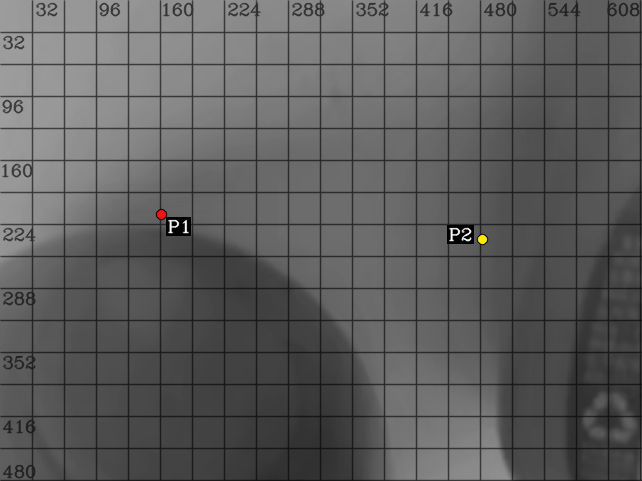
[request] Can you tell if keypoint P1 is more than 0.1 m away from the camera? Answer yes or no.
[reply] Yes
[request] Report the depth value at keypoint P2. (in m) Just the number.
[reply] 0.161
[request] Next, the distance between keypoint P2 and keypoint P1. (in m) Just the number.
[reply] 0.045
